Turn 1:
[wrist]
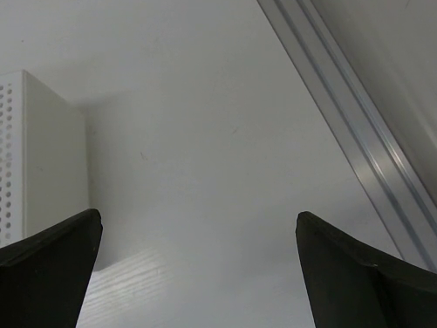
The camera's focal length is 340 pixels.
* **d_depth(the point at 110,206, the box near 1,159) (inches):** 4.5
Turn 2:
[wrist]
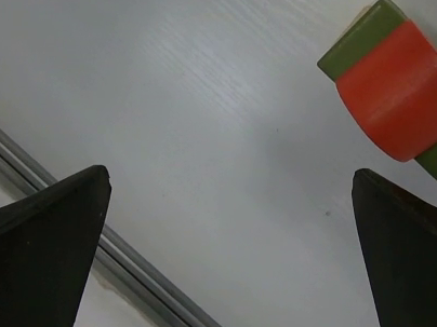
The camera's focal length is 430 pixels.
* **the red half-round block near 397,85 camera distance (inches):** 4.7
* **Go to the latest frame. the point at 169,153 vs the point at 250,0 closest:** point at 250,0
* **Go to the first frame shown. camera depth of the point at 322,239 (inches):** 4.5
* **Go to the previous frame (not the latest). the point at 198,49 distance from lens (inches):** 18.7
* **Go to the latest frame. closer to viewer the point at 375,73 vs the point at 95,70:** point at 375,73
